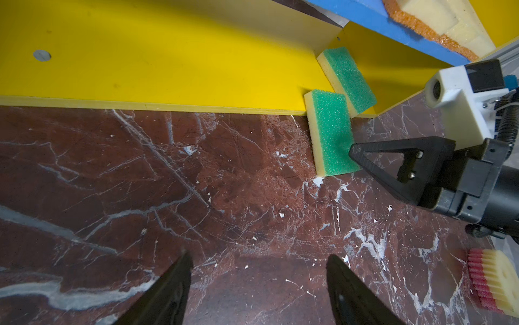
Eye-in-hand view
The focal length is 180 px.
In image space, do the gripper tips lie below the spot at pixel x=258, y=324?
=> no
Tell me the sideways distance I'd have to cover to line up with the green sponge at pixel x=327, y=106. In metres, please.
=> 0.103 metres right
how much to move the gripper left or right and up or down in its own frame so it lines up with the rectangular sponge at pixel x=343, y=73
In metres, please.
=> 0.147 metres right, 0.074 metres up
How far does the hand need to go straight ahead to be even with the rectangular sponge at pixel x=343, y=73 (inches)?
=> 10.7 inches
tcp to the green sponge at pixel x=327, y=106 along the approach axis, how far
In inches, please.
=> 8.1 inches
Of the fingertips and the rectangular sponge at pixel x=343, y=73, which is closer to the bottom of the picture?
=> the fingertips
